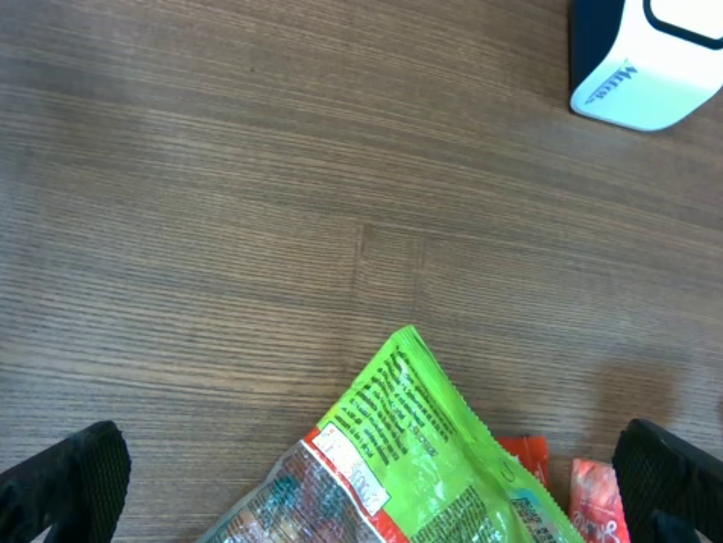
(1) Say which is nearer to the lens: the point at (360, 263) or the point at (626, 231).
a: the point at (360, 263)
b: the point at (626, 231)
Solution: a
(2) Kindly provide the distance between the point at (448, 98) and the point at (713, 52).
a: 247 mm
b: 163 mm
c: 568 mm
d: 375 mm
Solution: b
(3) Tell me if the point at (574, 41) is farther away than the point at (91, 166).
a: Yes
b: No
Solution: a
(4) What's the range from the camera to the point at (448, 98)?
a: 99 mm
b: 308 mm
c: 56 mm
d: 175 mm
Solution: b
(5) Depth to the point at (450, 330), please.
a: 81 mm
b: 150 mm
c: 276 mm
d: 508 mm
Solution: c
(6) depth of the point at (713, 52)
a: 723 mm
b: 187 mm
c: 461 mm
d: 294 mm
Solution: d
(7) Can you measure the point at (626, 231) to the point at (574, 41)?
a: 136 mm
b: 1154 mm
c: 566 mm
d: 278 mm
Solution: a
